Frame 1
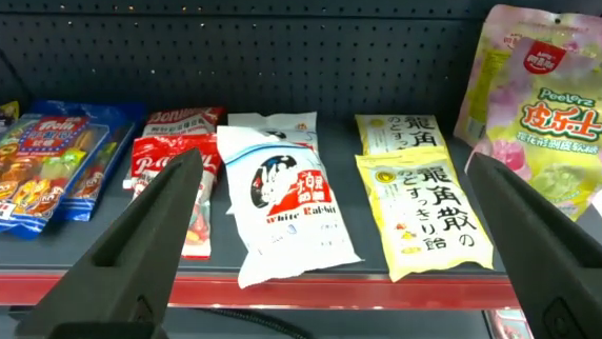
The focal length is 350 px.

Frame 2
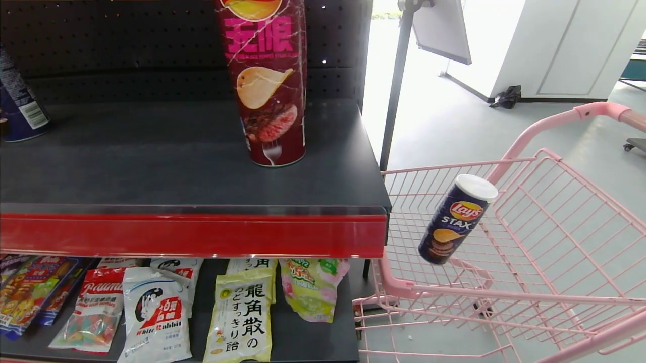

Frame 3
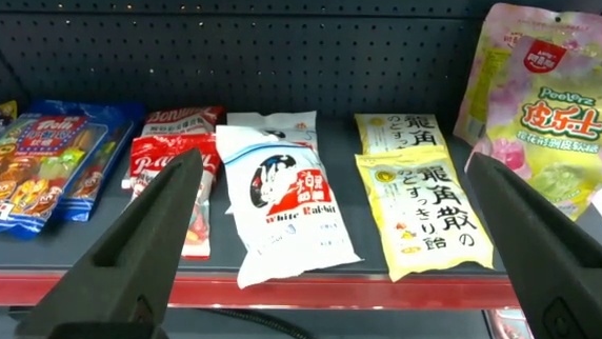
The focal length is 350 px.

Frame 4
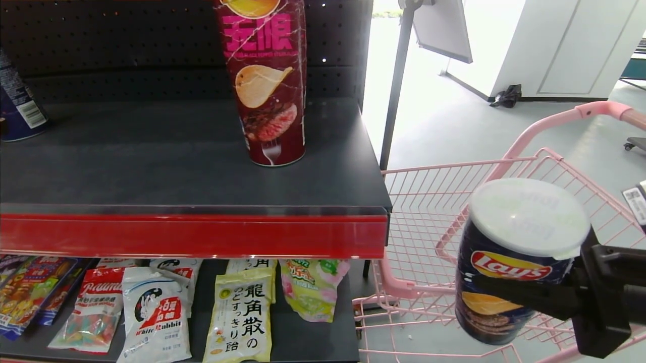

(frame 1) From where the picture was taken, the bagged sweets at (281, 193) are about 0.358 meters away.
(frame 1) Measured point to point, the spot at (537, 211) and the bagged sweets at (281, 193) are 0.277 meters apart.
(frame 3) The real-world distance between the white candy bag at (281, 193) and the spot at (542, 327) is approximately 0.284 meters.
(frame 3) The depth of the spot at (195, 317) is 0.630 meters.
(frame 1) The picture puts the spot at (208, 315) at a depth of 0.632 meters.
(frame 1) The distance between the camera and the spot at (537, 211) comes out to 0.095 meters.
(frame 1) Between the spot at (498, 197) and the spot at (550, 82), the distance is 0.297 meters.
